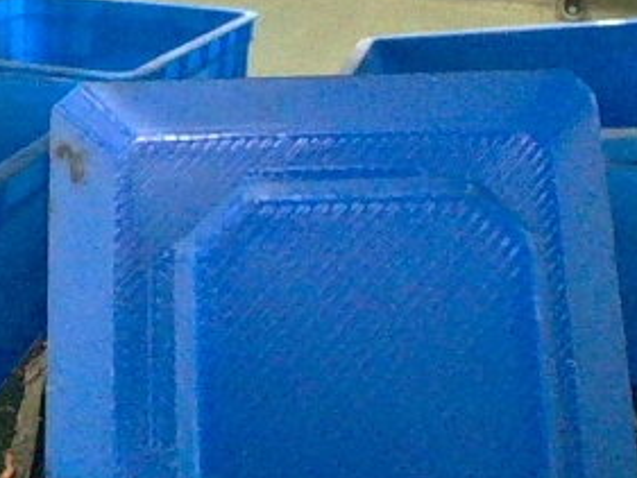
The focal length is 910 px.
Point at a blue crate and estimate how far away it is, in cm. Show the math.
Pixel: (289, 257)
Endpoints: (51, 373), (622, 368)
Span in pixels = sqrt((622 - 51)^2 + (373 - 368)^2) = 571 px
True span: about 4.3 cm
Depth = focal length * true span / span in pixels = 910 * 4.3 / 571 = 6.9 cm
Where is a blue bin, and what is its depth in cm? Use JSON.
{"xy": [78, 37], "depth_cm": 114.5}
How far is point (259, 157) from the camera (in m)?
0.067
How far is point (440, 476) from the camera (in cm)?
6.4
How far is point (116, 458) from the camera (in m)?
0.065
